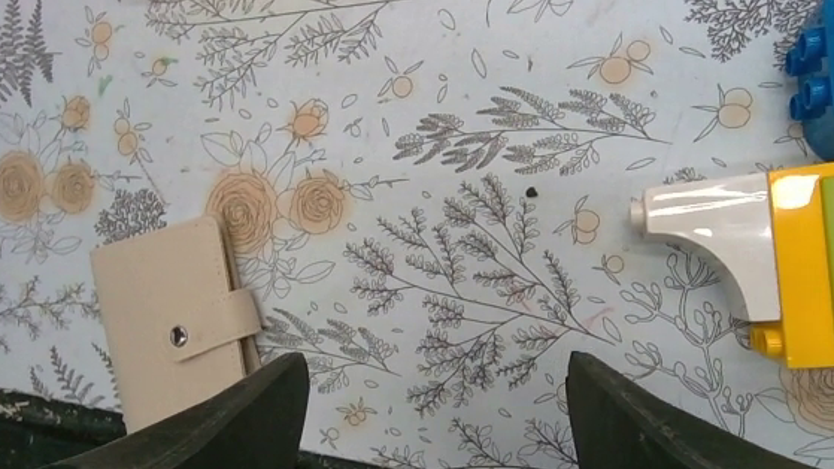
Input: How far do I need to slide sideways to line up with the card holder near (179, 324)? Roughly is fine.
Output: Something like 0.12 meters left.
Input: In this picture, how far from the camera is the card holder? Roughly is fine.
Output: Around 0.27 meters.
